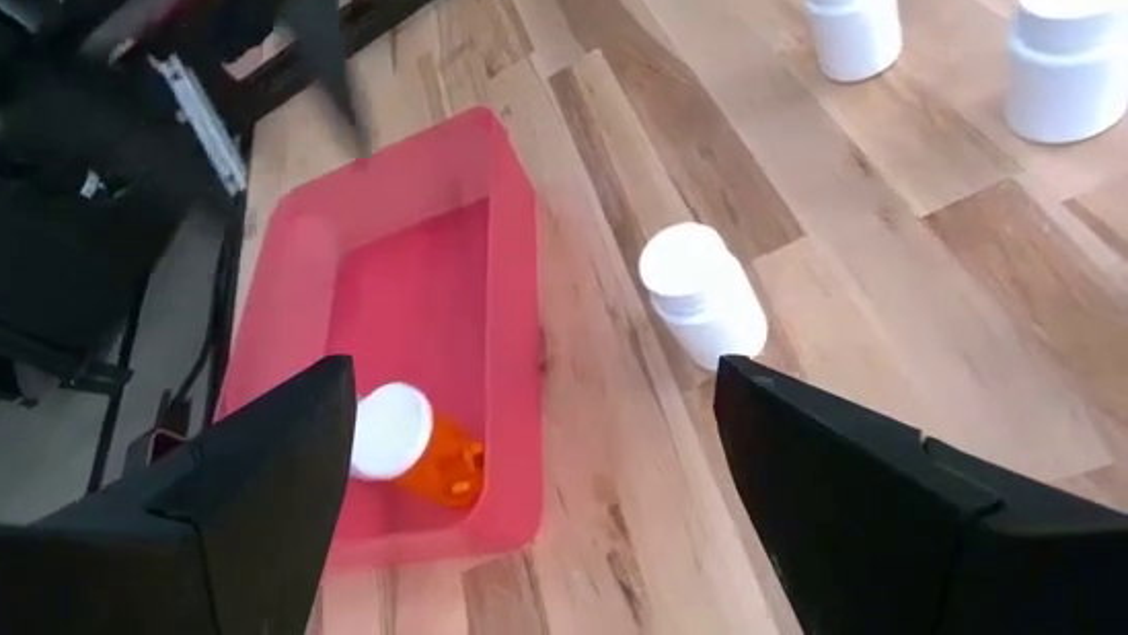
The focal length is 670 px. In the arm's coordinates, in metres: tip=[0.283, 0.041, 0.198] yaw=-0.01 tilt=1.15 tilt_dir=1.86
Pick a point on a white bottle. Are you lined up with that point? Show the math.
White bottle: pixel (701, 292)
Where the gripper would land, going straight down: (821, 624)
Offset right in the picture ≈ 0.001 m
Offset up in the picture ≈ 0.107 m
Picture right, in the arm's axes = (cos(yaw), sin(yaw)) = (cos(-0.01), sin(-0.01)) = (1.000, -0.010)
Picture up, in the arm's axes = (-sin(yaw), cos(yaw)) = (0.010, 1.000)
Move = offset right × picture right + offset up × picture up = 0.001 × (1.000, -0.010) + 0.107 × (0.010, 1.000) = (0.002, 0.107) m
New position = tip + move = (0.283, 0.041) + (0.002, 0.107) = (0.285, 0.148) m
Distance to move = √(0.002² + 0.107²) = 0.107 m
Lined up (within 0.02 m)? 0.107 ≥ 0.02, so no
